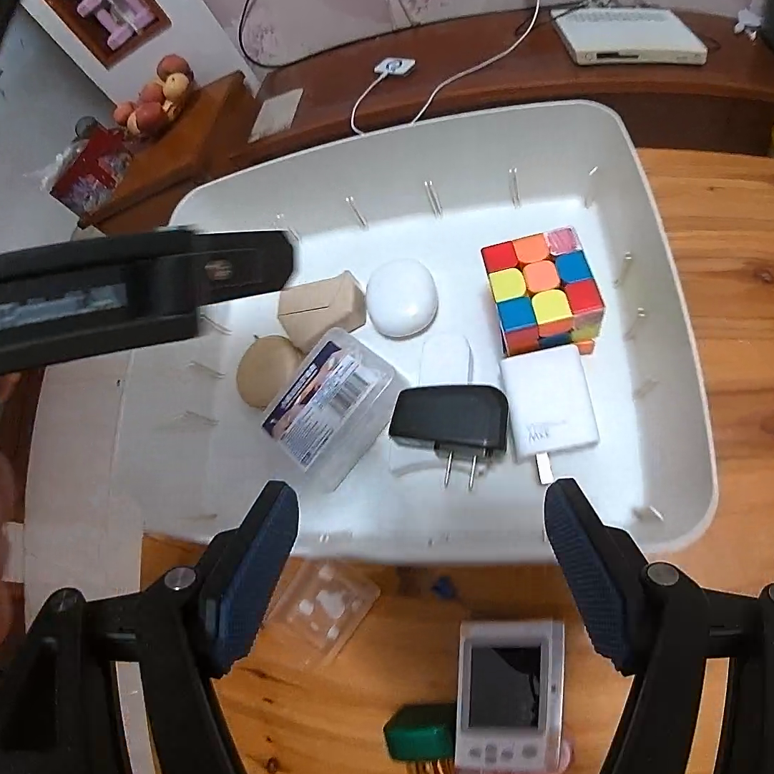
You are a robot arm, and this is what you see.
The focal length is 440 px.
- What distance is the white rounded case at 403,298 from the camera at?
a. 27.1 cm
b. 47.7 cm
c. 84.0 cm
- a
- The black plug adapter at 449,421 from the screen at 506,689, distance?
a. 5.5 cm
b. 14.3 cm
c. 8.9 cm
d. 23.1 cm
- b
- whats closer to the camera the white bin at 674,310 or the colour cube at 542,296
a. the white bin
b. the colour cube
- a
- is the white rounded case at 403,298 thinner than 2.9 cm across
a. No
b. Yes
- a
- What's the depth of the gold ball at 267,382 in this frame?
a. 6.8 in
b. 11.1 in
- b
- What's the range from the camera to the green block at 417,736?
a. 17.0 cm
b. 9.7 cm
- a
